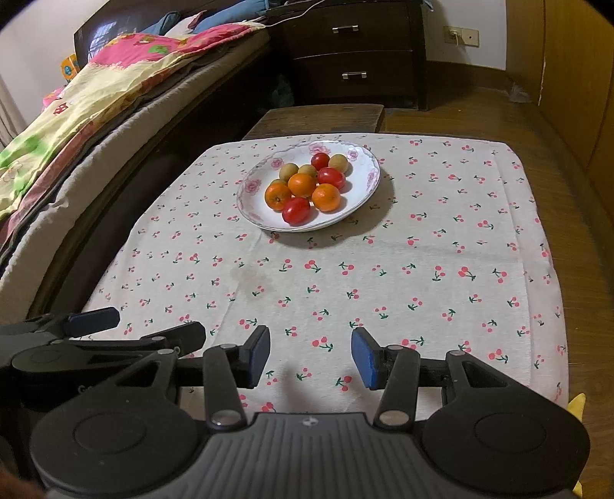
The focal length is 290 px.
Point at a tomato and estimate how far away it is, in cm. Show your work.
Pixel: (296, 210)
Opposite edges: (286, 206), (309, 217)
Apparent size = sqrt((309 - 286)^2 + (217 - 206)^2) = 25 px
Physical size: about 3.0 cm
Distance = focal length * physical size / apparent size = 290 * 3.0 / 25 = 34.8 cm
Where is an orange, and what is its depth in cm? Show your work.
Pixel: (326, 197)
Opposite edges: (314, 191), (339, 206)
Apparent size = sqrt((339 - 314)^2 + (206 - 191)^2) = 29 px
Physical size: about 3.4 cm
Distance = focal length * physical size / apparent size = 290 * 3.4 / 29 = 34.0 cm
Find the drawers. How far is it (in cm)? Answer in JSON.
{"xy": [357, 57], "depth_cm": 83.7}
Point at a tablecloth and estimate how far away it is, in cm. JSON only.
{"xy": [422, 238], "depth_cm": 29.3}
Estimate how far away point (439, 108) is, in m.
0.945
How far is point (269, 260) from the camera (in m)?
0.326
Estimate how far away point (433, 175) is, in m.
0.345
